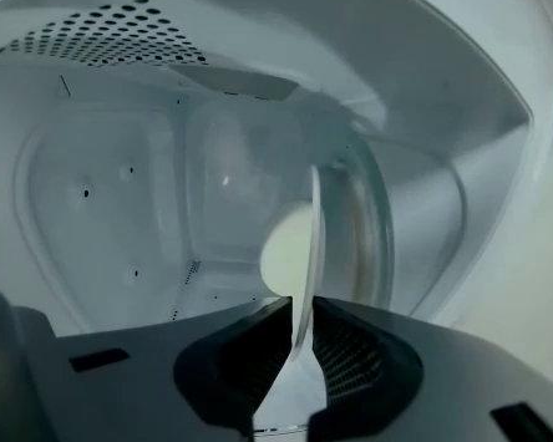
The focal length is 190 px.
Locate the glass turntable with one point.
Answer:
(375, 232)

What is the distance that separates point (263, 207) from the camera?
289 millimetres

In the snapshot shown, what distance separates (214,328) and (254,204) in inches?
8.95

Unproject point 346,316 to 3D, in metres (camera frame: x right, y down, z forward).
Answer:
(0.031, 0.045, 0.079)

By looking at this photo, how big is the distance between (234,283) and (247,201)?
0.15m

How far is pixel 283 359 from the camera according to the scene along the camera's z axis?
0.10 meters

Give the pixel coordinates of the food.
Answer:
[284, 248]

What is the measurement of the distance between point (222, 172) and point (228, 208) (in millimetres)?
57

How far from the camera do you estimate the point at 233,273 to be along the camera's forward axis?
1.139 ft

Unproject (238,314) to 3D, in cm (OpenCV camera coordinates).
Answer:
(-1.9, 4.4, 8.7)

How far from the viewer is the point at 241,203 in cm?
29.0

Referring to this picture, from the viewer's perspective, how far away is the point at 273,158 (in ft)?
0.82

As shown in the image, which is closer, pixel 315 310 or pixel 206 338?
pixel 206 338

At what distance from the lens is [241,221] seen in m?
0.30

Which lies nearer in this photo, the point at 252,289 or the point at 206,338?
the point at 206,338

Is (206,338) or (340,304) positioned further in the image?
(340,304)

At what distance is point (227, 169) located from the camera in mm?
264

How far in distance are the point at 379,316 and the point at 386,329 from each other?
0.035ft

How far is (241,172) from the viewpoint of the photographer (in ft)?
0.87
